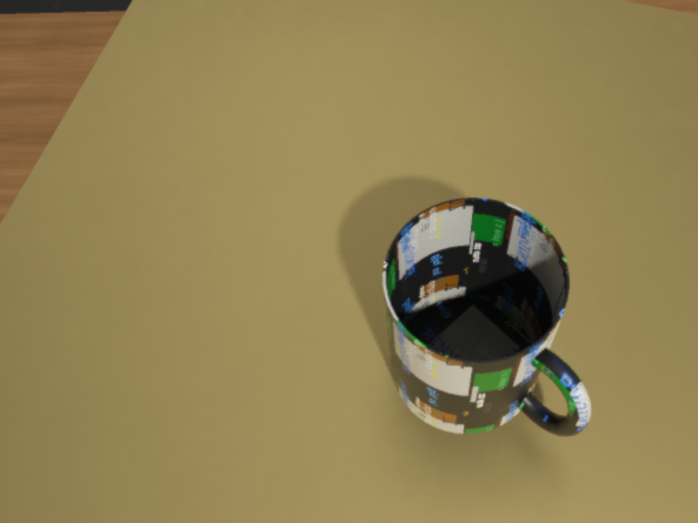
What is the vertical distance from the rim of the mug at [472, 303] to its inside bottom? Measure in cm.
9.8 cm.
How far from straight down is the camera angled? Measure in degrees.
29 deg.
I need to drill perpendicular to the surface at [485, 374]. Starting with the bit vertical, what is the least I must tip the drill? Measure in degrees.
90 deg.
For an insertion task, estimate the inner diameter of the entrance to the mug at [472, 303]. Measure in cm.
7.7 cm.
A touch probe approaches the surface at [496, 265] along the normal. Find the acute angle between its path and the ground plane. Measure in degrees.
1 deg.
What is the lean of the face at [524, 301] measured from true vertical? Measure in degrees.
1 deg.
